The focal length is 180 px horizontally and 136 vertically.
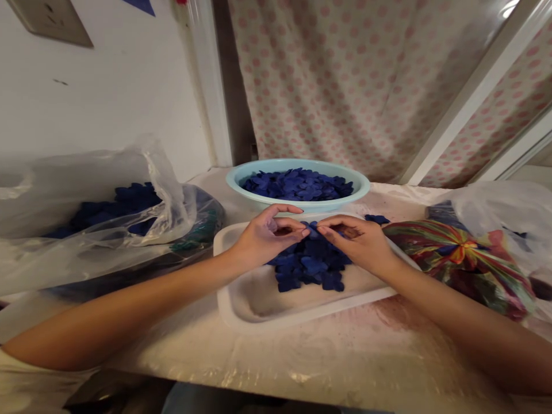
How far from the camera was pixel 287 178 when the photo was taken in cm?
43.4

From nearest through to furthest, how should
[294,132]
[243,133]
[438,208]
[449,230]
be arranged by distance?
1. [449,230]
2. [438,208]
3. [294,132]
4. [243,133]

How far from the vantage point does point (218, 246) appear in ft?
0.946

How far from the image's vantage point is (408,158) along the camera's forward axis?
72.6cm

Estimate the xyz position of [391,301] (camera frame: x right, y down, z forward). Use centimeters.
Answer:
(18.2, 19.8, 27.0)

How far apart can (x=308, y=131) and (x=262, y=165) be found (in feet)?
1.207

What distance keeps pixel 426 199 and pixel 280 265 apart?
60.4 centimetres

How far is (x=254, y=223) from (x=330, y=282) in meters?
0.194

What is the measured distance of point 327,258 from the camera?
313mm

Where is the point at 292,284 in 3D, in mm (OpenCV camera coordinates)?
(27, 164, 287)

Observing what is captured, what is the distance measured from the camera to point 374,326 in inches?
9.40

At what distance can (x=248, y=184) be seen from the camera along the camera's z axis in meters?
0.458

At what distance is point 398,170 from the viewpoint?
76.2 cm

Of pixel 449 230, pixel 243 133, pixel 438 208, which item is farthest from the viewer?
pixel 243 133

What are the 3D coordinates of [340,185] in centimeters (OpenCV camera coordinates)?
(18.8, -8.3, 50.9)

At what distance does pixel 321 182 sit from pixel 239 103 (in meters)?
0.568

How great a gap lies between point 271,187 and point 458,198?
415 mm

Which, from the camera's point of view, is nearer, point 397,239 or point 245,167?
point 397,239

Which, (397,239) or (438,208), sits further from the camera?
(438,208)

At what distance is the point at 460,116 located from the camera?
0.513 meters

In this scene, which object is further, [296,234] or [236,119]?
[236,119]

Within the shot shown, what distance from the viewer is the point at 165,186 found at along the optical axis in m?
0.260

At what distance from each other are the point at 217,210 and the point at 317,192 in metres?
0.223
